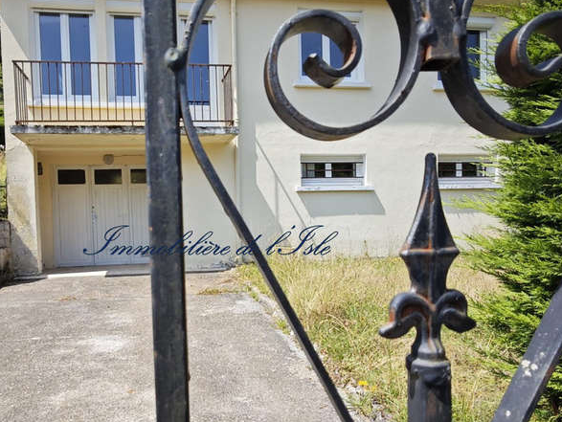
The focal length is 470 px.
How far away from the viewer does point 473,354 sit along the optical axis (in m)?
3.40

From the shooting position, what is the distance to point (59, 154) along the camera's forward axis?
387 inches

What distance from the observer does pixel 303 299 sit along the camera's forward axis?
15.3ft

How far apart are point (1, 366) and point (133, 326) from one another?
1542 millimetres

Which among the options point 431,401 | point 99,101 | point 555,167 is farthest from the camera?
point 99,101

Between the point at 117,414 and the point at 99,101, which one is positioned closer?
the point at 117,414

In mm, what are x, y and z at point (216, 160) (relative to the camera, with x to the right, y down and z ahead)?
(-1337, -988, 9285)

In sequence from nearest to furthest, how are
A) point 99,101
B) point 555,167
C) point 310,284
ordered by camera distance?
point 555,167
point 310,284
point 99,101

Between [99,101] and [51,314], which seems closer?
[51,314]

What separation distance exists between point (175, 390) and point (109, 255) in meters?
10.6

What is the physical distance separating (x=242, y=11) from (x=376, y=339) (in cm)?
780

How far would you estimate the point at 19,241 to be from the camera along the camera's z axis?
26.6 ft

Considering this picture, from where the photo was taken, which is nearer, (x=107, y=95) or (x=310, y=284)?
(x=310, y=284)

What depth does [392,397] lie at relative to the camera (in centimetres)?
288

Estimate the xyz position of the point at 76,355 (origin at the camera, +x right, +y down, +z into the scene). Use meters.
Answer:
(-1.85, 1.30, 3.90)

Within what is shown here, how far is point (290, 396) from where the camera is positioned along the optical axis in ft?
10.4

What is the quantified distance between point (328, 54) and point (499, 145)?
7606 mm

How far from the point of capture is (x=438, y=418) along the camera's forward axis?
0.58m

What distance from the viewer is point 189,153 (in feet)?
31.3

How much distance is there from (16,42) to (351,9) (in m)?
6.71

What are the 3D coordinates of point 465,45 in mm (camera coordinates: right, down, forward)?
(212, -194, 611)

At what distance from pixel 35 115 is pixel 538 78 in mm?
9485

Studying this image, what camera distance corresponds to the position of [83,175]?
10132 millimetres
